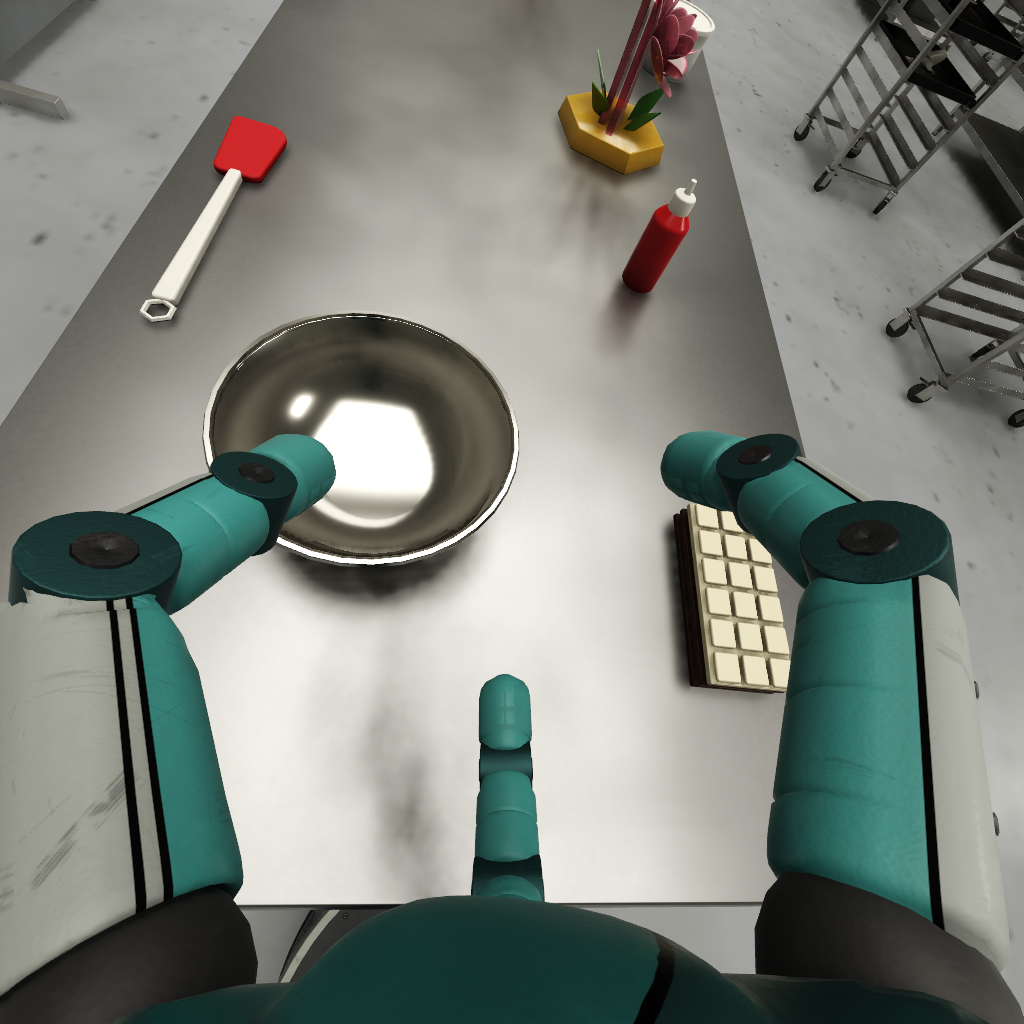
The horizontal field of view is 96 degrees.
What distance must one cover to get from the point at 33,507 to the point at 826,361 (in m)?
2.565

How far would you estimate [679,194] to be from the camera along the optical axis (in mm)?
461

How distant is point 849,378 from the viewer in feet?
6.728

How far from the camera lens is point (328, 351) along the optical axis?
0.352m

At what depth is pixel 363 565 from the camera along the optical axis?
267 millimetres

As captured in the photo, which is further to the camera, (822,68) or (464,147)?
(822,68)

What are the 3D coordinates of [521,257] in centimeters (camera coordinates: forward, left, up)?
(52.3, -1.1, 29.2)

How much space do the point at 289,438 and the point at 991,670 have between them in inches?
90.44

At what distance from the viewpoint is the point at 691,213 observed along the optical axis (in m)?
0.652

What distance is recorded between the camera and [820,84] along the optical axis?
139.27 inches

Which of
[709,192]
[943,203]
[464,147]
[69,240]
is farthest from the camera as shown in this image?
[943,203]

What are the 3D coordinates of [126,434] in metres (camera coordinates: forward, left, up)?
(0.335, 0.283, 0.057)

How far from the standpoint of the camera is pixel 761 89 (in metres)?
3.202

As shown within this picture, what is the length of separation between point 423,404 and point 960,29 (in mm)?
3470

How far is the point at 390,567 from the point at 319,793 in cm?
14.7

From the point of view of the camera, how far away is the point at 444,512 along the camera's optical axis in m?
0.354

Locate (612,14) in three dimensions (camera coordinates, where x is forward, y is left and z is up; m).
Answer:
(0.879, -0.194, 0.960)

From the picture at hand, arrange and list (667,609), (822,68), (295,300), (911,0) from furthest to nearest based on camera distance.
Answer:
(911,0) → (822,68) → (295,300) → (667,609)

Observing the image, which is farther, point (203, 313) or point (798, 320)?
point (798, 320)

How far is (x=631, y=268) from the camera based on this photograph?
1.740 ft

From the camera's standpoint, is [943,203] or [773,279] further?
[943,203]

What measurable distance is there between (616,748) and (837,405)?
2.181 meters

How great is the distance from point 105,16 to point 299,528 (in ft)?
9.565
